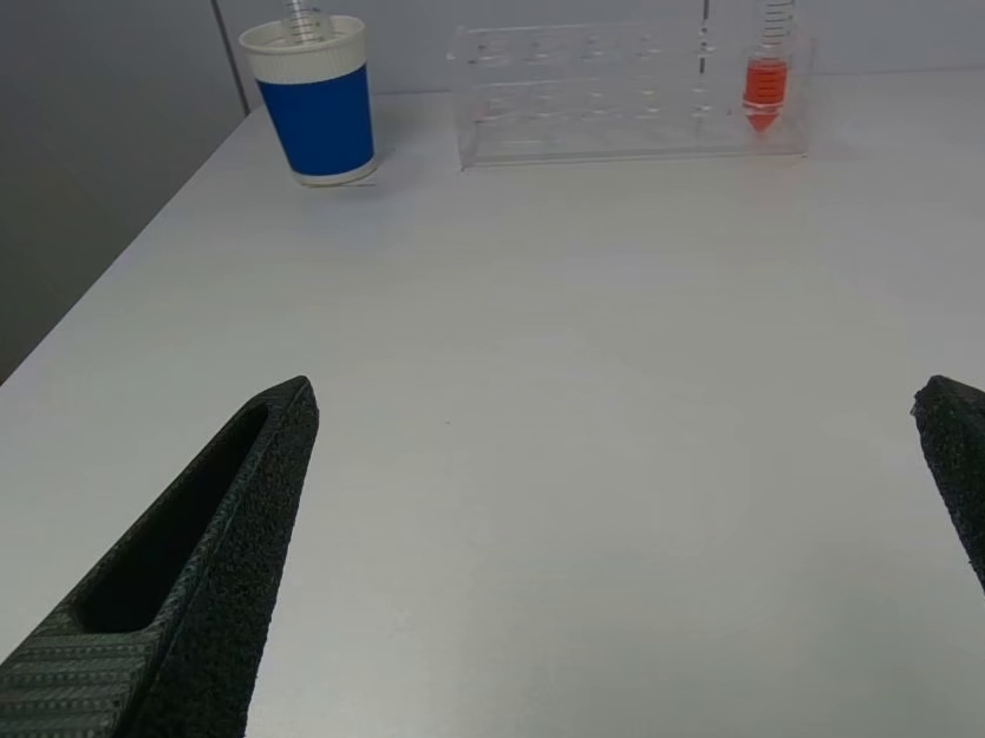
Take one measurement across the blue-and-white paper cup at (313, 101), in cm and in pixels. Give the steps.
Actual span ≈ 6.7 cm
Opposite edges: (266, 107), (369, 96)
Span in pixels = √((369 − 266)² + (107 − 96)²) = 104 px
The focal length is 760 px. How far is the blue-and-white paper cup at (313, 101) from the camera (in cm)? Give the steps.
Depth = focal length × actual span / span in pixels = 760 × 6.7 / 104 = 49.0 cm
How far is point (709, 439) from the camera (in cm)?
31.3
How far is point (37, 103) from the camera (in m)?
0.732
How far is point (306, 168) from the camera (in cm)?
52.0
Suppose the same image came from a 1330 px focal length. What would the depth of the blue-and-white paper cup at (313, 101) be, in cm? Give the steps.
Depth = focal length × actual span / span in pixels = 1330 × 6.7 / 104 = 85.7 cm
